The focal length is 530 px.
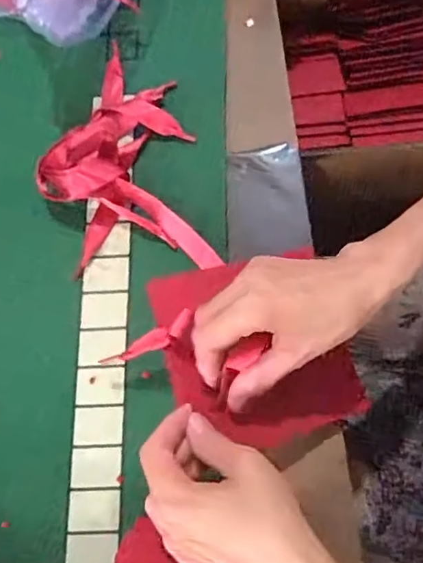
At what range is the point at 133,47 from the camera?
503 millimetres

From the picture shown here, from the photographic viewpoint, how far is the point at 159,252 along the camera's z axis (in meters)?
0.464

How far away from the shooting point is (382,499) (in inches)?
19.58

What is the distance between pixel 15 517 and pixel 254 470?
0.229 meters

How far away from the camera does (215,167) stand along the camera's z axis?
1.565 feet

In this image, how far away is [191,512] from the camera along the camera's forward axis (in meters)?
0.301

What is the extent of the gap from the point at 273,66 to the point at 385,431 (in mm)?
378

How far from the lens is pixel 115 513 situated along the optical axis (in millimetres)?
428

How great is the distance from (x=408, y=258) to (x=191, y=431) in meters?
0.183

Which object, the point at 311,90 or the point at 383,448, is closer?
the point at 383,448

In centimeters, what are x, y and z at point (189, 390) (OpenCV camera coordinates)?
(-1.3, 7.7, 38.8)

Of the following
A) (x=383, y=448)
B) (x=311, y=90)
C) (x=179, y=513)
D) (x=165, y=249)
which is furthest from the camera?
(x=311, y=90)

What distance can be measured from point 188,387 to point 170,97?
264 millimetres

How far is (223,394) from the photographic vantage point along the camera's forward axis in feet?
1.206

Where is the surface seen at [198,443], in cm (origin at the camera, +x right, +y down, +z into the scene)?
(-0.6, 10.3, 34.6)

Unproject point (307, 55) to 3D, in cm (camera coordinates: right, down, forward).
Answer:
(14.0, -32.8, 73.6)

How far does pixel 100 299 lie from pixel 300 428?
0.648 feet

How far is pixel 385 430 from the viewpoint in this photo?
0.528 m

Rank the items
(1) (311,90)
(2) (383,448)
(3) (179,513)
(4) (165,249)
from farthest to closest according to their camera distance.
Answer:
(1) (311,90) > (2) (383,448) > (4) (165,249) > (3) (179,513)

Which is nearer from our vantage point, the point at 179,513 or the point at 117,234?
the point at 179,513

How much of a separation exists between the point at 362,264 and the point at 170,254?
0.596 feet

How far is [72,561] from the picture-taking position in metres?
0.426

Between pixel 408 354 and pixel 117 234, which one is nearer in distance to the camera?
pixel 117 234
